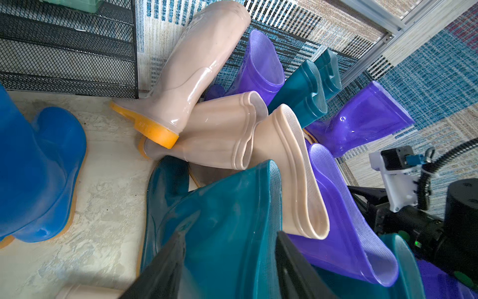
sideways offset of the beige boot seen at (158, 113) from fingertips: left 12.3 cm
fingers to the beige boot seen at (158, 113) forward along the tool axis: 21.5 cm
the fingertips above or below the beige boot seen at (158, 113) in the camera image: below
